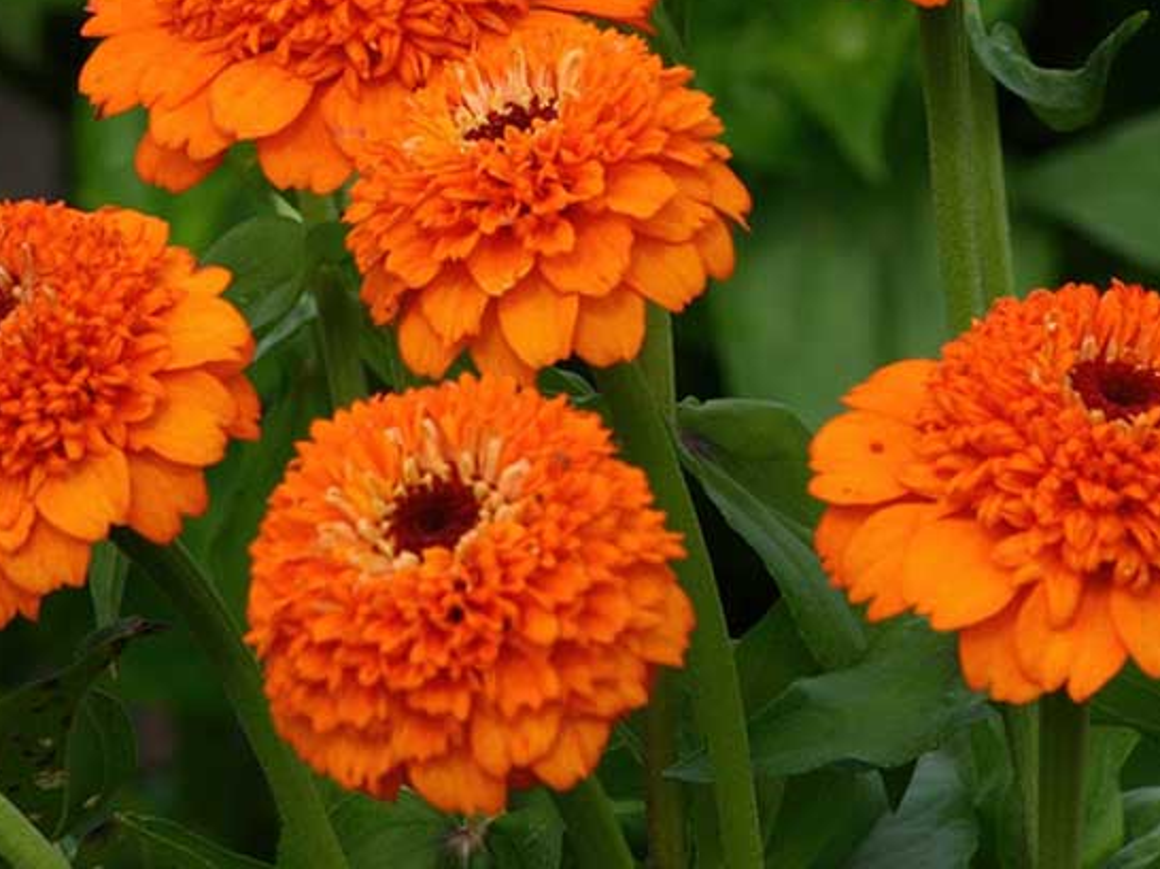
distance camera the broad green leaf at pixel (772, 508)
Roughly 70.8 centimetres from the viewpoint.
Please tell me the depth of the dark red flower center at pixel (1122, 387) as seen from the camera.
That's 62.6 centimetres.
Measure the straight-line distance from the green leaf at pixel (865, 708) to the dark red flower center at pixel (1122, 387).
roughly 6.6 centimetres
